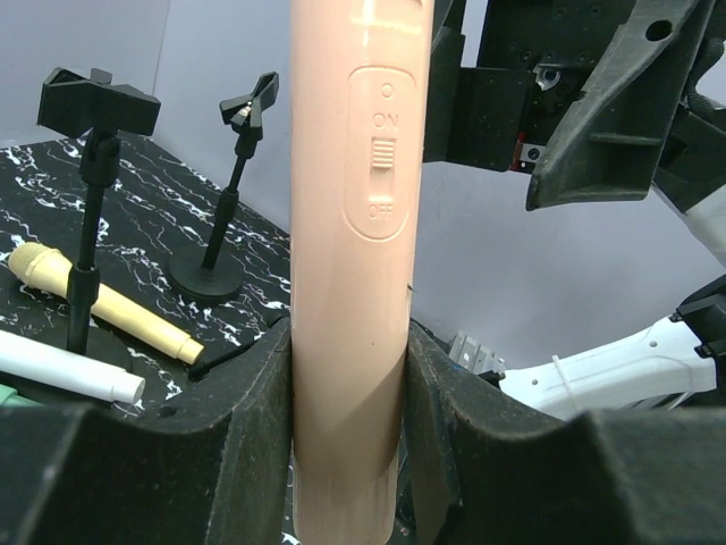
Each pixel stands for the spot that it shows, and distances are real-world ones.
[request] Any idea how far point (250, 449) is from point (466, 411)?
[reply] about 37mm
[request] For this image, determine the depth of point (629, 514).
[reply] about 31mm
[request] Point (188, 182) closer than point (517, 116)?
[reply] no
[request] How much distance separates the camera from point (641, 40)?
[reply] about 161mm
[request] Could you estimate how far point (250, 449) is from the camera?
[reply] about 76mm
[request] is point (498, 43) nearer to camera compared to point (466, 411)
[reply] no
